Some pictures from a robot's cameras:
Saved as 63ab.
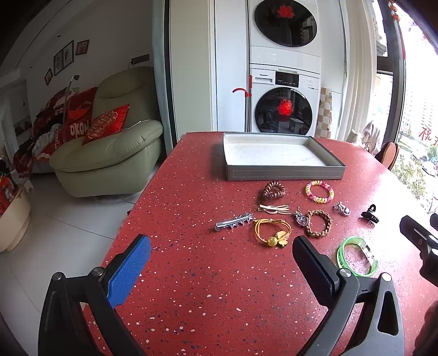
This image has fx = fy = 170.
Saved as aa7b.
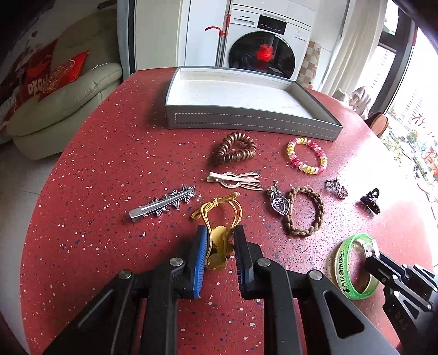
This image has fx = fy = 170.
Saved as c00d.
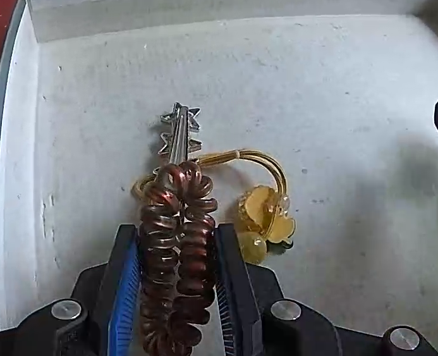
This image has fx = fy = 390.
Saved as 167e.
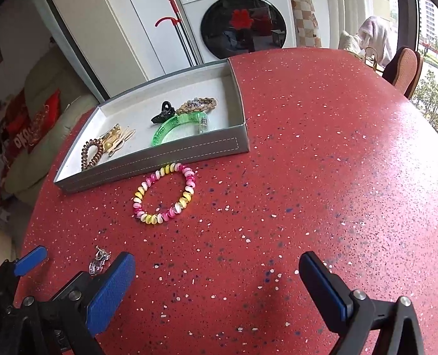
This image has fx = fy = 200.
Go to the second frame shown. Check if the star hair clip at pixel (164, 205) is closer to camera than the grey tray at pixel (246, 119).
yes
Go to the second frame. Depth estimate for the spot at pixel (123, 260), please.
about 4.3 inches
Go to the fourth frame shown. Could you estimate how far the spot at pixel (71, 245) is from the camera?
about 7.4 inches
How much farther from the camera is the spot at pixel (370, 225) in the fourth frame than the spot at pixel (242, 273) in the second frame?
2.0 inches
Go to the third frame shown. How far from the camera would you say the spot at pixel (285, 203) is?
about 5.8 inches
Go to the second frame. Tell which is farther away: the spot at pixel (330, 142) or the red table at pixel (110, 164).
the spot at pixel (330, 142)
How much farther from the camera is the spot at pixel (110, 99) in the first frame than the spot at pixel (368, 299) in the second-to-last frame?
42.0 inches
